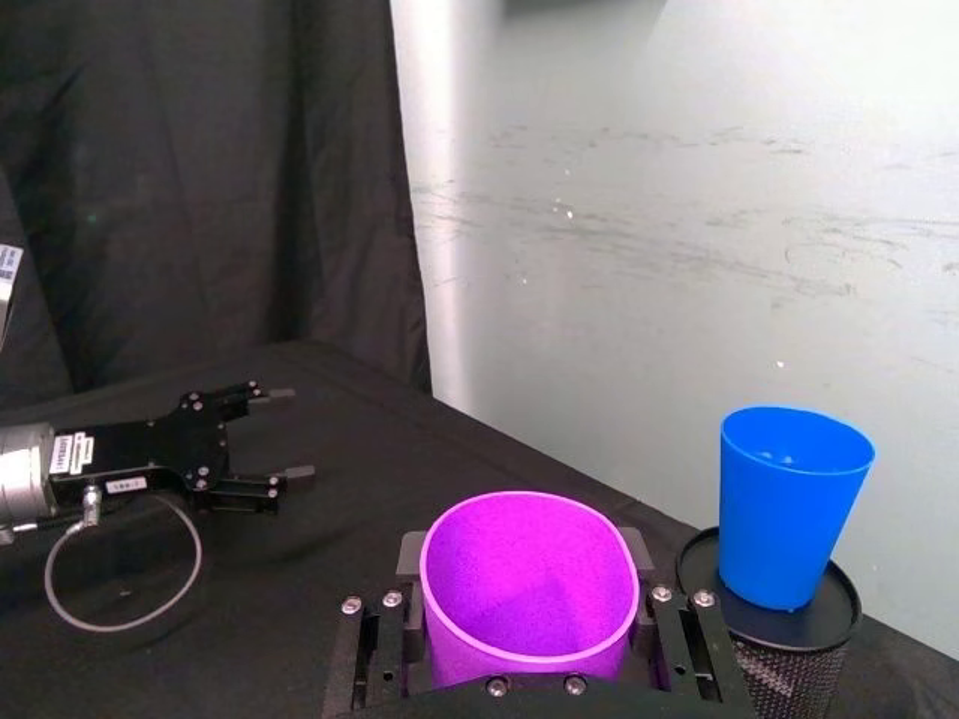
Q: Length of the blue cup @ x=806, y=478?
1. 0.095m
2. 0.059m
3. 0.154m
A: 1
